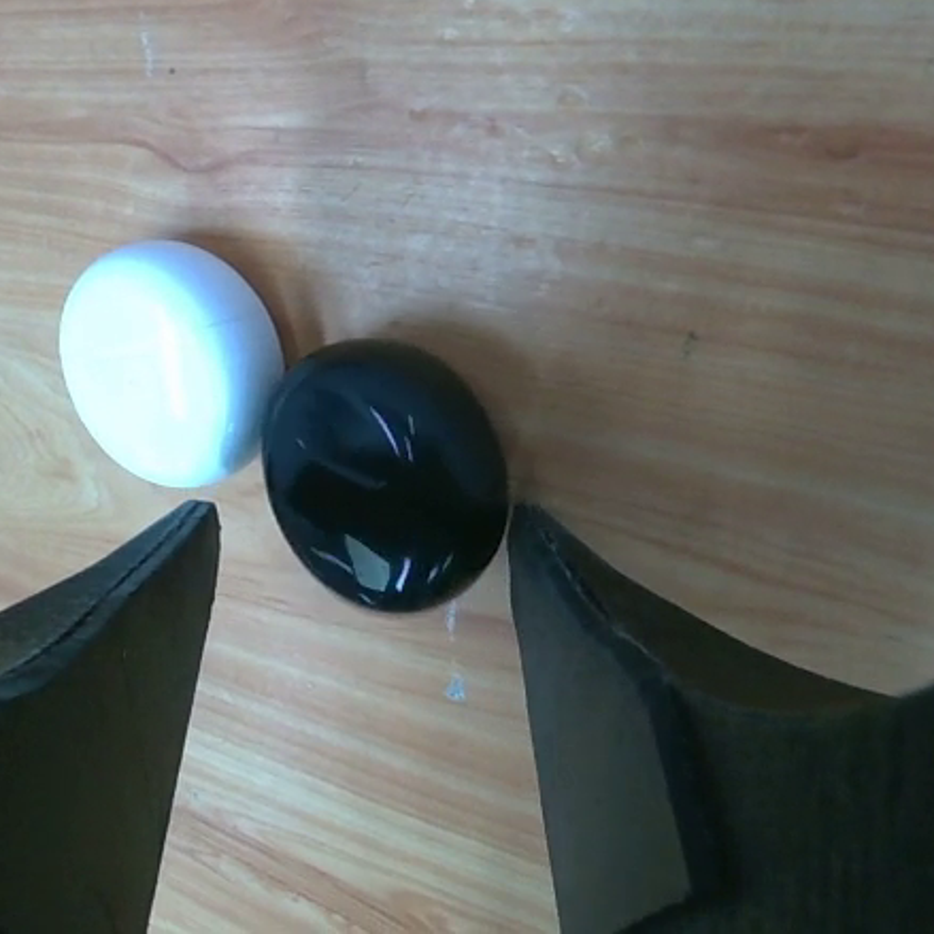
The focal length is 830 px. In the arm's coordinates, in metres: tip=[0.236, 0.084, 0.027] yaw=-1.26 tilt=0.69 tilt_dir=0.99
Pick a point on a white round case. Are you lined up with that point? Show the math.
White round case: at (171, 364)
Spot straight below the gripper: (362, 526)
Offset right in the picture ≈ -0.036 m
Offset up in the picture ≈ 0.026 m
Picture right, in the arm's axes = (cos(yaw), sin(yaw)) = (cos(-1.26), sin(-1.26)) = (0.306, -0.952)
Picture up, in the arm's axes = (-sin(yaw), cos(yaw)) = (0.952, 0.306)
Move = offset right · picture right + offset up · picture up = -0.036 · (0.306, -0.952) + 0.026 · (0.952, 0.306) = (0.014, 0.042) m
New position = tip + move = (0.236, 0.084) + (0.014, 0.042) = (0.250, 0.126) m
Length of the move = √(0.014² + 0.042²) = 0.044 m
Lined up (within 0.02 m)? 0.044 ≥ 0.02, so no
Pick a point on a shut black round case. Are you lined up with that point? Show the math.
Shut black round case: at (381, 473)
Spot straight below the gripper: (362, 526)
Offset right in the picture ≈ 0.009 m
Offset up in the picture ≈ 0.015 m
Picture right, in the arm's axes = (cos(yaw), sin(yaw)) = (cos(-1.26), sin(-1.26)) = (0.306, -0.952)
Picture up, in the arm's axes = (-sin(yaw), cos(yaw)) = (0.952, 0.306)
Move = offset right · picture right + offset up · picture up = 0.009 · (0.306, -0.952) + 0.015 · (0.952, 0.306) = (0.017, -0.004) m
New position = tip + move = (0.236, 0.084) + (0.017, -0.004) = (0.253, 0.080) m
Length of the move = √(0.017² + (-0.004)²) = 0.017 m
Lined up (within 0.02 m)? 0.017 < 0.02, so yes
